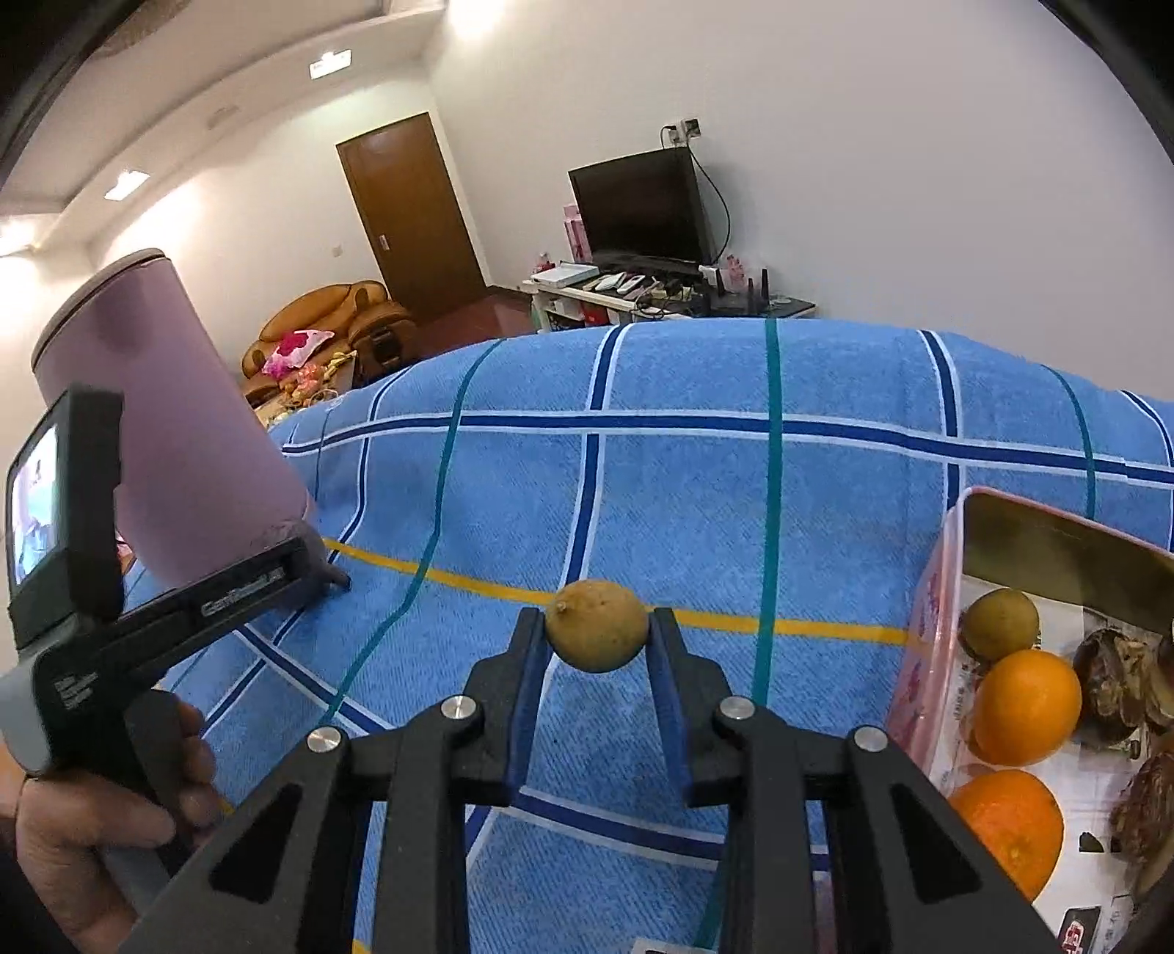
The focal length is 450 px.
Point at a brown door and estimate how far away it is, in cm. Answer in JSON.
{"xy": [412, 213], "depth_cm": 326.5}
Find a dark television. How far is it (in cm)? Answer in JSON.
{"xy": [639, 206], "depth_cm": 144.9}
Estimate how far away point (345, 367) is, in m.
1.867
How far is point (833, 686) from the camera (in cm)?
12.5
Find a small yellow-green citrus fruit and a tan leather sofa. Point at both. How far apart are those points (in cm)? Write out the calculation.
Small yellow-green citrus fruit: pixel (599, 626), depth ≈ 10.7 cm
Tan leather sofa: pixel (331, 323), depth ≈ 289.3 cm
Offset in the image plane ≈ 250.7 cm
Depth offset = 289.3 - 10.7 = 278.6 cm
Straight-line distance = sqrt(offset in the image plane^2 + depth offset^2) = sqrt(250.7^2 + 278.6^2) = 374.8 cm
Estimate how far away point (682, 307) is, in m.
1.301
